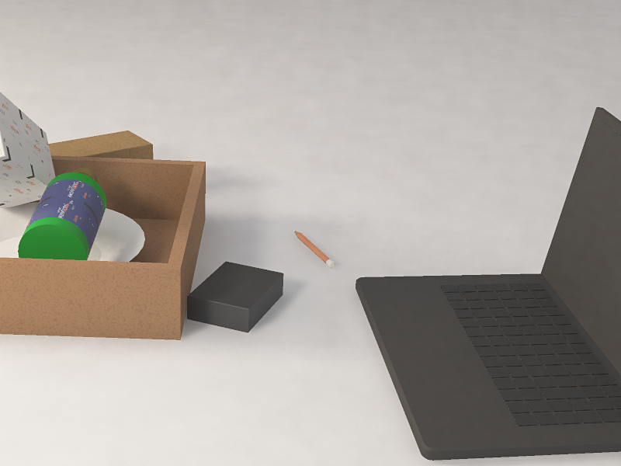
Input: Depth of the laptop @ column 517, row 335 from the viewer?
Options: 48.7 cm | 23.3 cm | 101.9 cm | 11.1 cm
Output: 101.9 cm
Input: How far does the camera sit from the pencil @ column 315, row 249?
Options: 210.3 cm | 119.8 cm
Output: 119.8 cm
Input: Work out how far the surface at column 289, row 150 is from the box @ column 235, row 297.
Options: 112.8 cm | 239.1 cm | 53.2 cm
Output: 53.2 cm
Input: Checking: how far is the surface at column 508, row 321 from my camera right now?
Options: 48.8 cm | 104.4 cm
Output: 104.4 cm
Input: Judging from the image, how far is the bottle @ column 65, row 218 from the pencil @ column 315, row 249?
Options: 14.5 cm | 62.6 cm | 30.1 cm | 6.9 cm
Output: 30.1 cm
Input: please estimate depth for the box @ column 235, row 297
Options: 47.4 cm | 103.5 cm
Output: 103.5 cm
